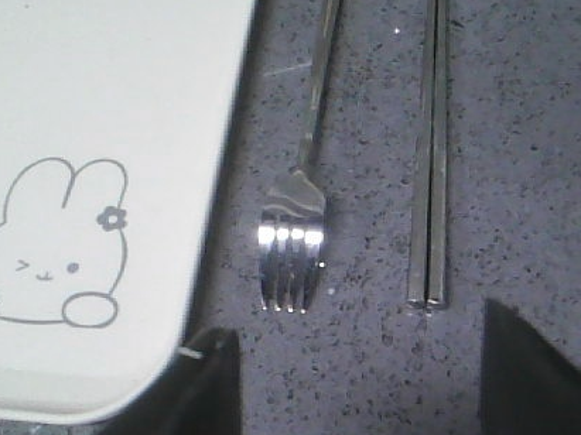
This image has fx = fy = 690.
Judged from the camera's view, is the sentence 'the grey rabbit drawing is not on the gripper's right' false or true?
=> True
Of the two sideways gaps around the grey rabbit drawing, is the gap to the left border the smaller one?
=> Yes
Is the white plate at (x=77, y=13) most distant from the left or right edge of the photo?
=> Right
